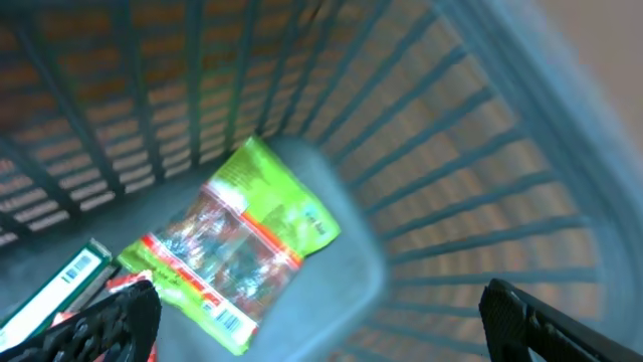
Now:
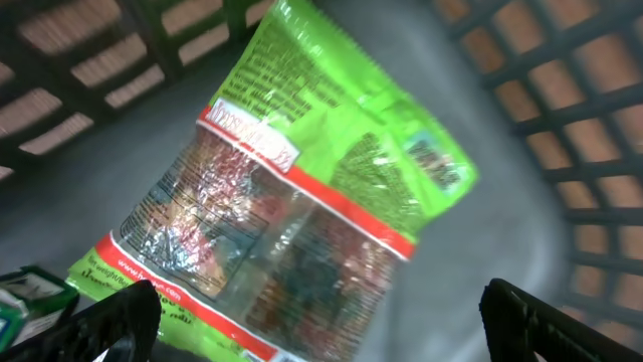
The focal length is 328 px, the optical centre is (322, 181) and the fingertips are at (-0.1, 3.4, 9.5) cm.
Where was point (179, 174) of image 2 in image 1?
[190, 210]
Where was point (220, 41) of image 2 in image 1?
[217, 155]
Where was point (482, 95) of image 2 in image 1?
[350, 193]
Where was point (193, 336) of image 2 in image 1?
[178, 293]
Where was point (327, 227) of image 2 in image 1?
[256, 244]
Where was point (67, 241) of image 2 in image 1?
[124, 236]
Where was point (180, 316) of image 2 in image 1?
[175, 280]
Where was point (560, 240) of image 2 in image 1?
[385, 274]
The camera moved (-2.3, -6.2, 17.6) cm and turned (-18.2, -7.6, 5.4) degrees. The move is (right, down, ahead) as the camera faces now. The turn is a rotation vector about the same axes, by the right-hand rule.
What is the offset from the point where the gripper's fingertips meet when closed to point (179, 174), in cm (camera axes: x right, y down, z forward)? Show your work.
In image 1: (190, 210)
Lens distortion: small
With the camera's turn undone = (190, 210) rotated by (18.2, 7.6, -5.4) degrees = (235, 116)
Shift in y = 116 - 174 = -58 px
Pixels from centre = 116 - 181 = -65 px
Depth = (focal length × move down - pixels from centre × move ahead) / shift = (328 × (-6.2) - (-65) × 17.6) / (-58) = (-2033.6 - (-1144)) / (-58) = -889.6 / (-58) = 15.3 cm
Right of the camera = (x - centre x) × depth / focal length = (179 - 322) × 15.3 / 328 = -6.7 cm
Down from the camera = (y - centre y) × depth / focal length = (174 - 181) × 15.3 / 328 = -0.3 cm
From the fingertips = (right, down, depth) - fingertips = (-6.7, -0.3, 15.3) - (-0.1, 3.4, 9.5) = (-6.6, -3.7, 5.8) cm
Between the fingers? no
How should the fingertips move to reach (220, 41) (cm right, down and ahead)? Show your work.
In image 1: (217, 155)
Lens distortion: small
With the camera's turn undone = (217, 155) rotated by (18.2, 7.6, -5.4) degrees = (251, 55)
Shift in x = 251 - 220 = 31 px
Pixels from centre = 251 - 322 = -71 px
Depth = (focal length × move right - pixels from centre × move ahead) / shift = (328 × (-2.3) - (-71) × 17.6) / 31 = (-754.4 - (-1249.6)) / 31 = 495.2 / 31 = 16.0 cm
Right of the camera = (x - centre x) × depth / focal length = (220 - 322) × 16.0 / 328 = -5.0 cm
Down from the camera = (y - centre y) × depth / focal length = (41 - 181) × 16.0 / 328 = -6.8 cm
From the fingertips = (right, down, depth) - fingertips = (-5.0, -6.8, 16.0) - (-0.1, 3.4, 9.5) = (-4.9, -10.2, 6.5) cm
Between the fingers? no
